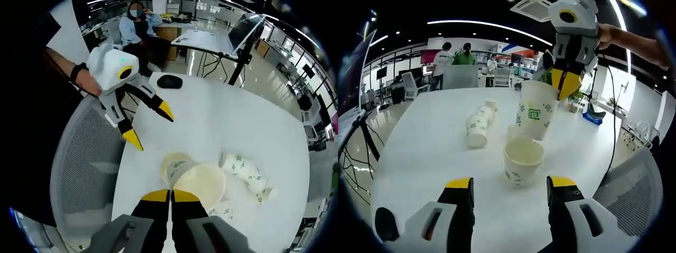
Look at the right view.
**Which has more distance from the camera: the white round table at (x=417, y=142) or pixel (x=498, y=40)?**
pixel (x=498, y=40)

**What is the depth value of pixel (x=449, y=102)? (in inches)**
roughly 24.2 inches

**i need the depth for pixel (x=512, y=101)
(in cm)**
roughly 74.9 centimetres

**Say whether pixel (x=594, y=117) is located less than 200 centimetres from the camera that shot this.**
yes

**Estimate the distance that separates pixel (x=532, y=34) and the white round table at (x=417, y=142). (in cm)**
roughly 486.0 centimetres

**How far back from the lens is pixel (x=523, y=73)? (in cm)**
roughly 449.6 centimetres

